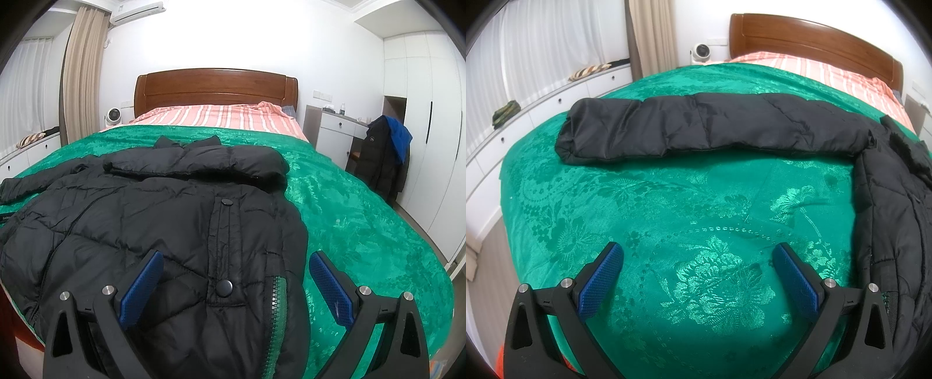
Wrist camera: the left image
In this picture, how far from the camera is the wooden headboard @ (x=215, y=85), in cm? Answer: Maybe 158.8 cm.
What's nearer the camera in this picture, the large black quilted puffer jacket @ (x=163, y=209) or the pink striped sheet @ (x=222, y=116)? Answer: I'd say the large black quilted puffer jacket.
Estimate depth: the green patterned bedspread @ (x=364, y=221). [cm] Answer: 27.9 cm from the camera.
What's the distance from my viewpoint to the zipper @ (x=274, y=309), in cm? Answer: Depth: 11.1 cm.
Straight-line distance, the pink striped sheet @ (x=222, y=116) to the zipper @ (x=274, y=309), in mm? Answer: Roughly 1621 mm.
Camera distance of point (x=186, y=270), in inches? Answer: Maybe 5.1 in.
